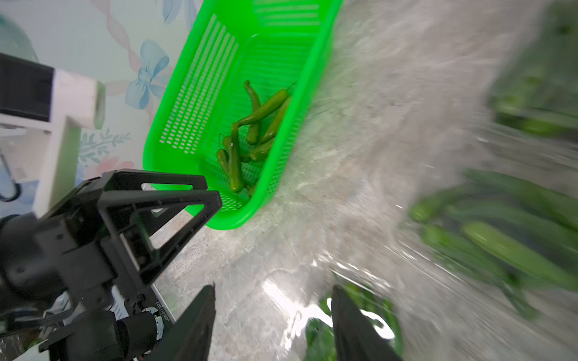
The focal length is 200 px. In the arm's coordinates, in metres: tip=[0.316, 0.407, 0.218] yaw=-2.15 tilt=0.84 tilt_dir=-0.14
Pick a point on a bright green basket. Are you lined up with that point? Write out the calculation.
Bright green basket: pixel (263, 41)
Where the gripper would land, going straight down: (341, 261)
Offset right in the image ≈ -0.122 m
Offset up in the image ≈ 0.389 m
Image right, in the arm's axes = (cos(yaw), sin(yaw)) = (cos(-2.15), sin(-2.15)) = (-0.547, -0.837)
Image up, in the arm's axes = (-sin(yaw), cos(yaw)) = (0.837, -0.547)
Move = offset right × image right + offset up × image up = -0.122 × (-0.547, -0.837) + 0.389 × (0.837, -0.547) = (0.392, -0.111) m
Goal = tip + move = (0.316, 0.407) + (0.392, -0.111) = (0.708, 0.296) m
Distance to move = √(0.392² + (-0.111)²) = 0.407 m
Lined up (within 0.02 m)? 0.407 ≥ 0.02, so no
